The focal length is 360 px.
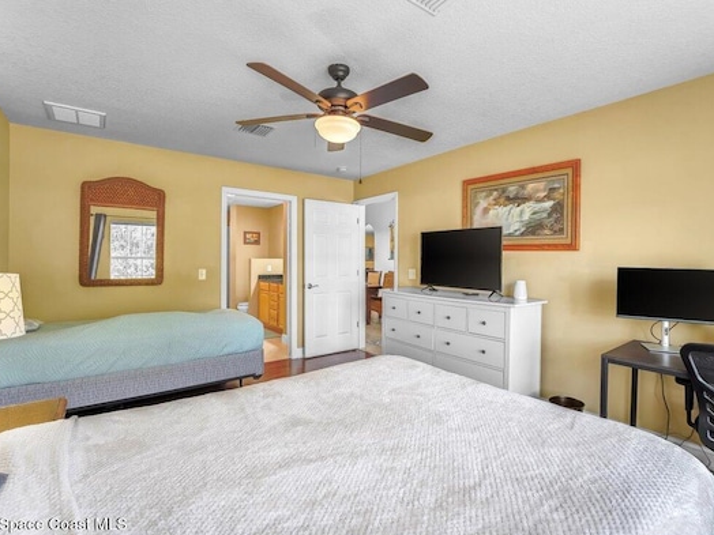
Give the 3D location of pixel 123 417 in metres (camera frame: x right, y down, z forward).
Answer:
(-0.89, 0.57, 1.45)

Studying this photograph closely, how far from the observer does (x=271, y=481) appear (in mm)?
995

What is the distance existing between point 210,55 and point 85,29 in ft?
1.95

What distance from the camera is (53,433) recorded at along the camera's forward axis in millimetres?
1265

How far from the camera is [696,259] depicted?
222 cm

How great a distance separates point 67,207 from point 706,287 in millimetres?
5229

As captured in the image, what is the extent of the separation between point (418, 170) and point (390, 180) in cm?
54

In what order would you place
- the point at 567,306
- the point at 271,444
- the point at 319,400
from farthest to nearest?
the point at 567,306 → the point at 319,400 → the point at 271,444

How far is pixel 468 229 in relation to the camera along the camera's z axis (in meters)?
3.42

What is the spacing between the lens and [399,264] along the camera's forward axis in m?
4.61

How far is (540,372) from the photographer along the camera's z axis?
3.07 m

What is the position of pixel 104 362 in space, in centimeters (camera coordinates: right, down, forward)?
(-188, 71, 283)

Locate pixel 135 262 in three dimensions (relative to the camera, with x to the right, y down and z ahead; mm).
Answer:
(-2316, -65, 3920)

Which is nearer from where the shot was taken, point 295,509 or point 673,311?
point 295,509

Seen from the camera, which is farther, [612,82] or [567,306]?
[567,306]

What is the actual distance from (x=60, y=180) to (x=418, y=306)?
145 inches

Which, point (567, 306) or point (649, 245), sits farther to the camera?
point (567, 306)

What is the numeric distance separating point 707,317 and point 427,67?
2.29m

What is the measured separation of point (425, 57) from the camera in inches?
80.9

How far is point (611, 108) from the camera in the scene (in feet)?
8.48

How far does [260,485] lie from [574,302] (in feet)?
9.20

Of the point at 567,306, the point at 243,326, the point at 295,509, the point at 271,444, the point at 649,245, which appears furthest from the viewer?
the point at 243,326

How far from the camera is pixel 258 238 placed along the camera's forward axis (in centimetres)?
759
